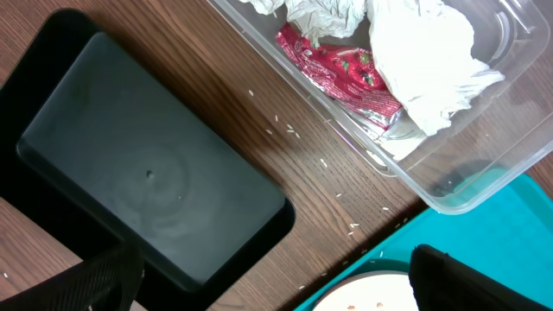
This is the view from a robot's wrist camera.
Operator: Cropping away the half of the image with the part of the teal tray at <496, 238>, which half would be kept, right or left?
Robot: left
Operator: To move the teal tray at <496, 238> away from the middle of the image, do I slide it left or right?
Robot: right
